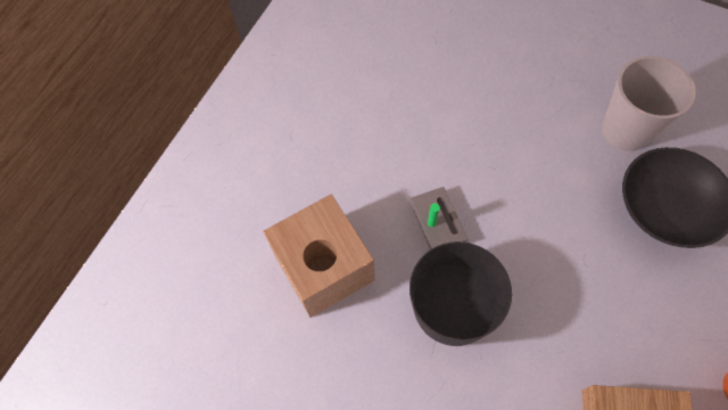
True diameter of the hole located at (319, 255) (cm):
3.0
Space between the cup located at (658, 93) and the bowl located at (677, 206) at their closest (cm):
1.1
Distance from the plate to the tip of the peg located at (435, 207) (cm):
3.7
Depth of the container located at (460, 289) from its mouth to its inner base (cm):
4.4
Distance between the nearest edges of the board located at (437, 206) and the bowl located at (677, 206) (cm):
15.2
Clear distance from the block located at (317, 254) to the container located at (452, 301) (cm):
3.4
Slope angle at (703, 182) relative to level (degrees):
46
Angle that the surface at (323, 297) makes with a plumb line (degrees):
0
